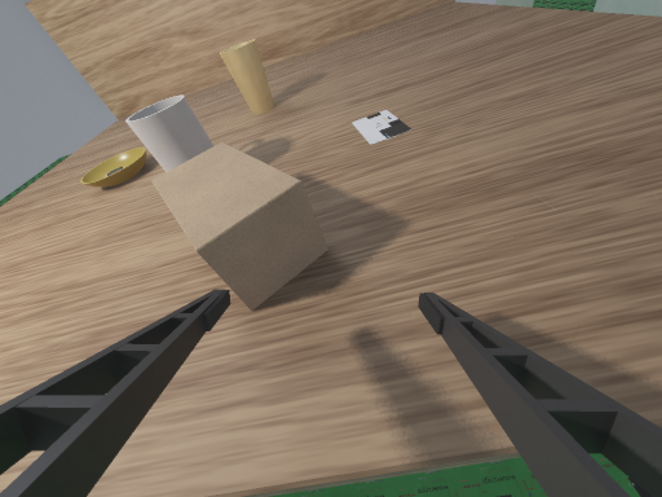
Input: i need the depth for the mug seen at [171, 131]
Output: Approximately 11.4 inches.
Input: Do you think the card seen at [380, 127] or the bowl seen at [113, 165] is closer to the camera?
Output: The card.
Input: Which is at less depth: the point at [423, 210] or the box seen at [243, 220]?
Output: The box seen at [243, 220].
Input: From this vantage point, how far off is the cup seen at [250, 75]?
Output: Approximately 19.1 inches.
Input: From this vantage point, how far off is the point at [172, 179]?
Output: Approximately 9.1 inches.
Input: What is the distance between the camera and the point at [300, 493]?
Output: Approximately 28.0 inches.
Input: How far is the point at [8, 298] from me, looking through this camera?
Output: Approximately 11.8 inches.
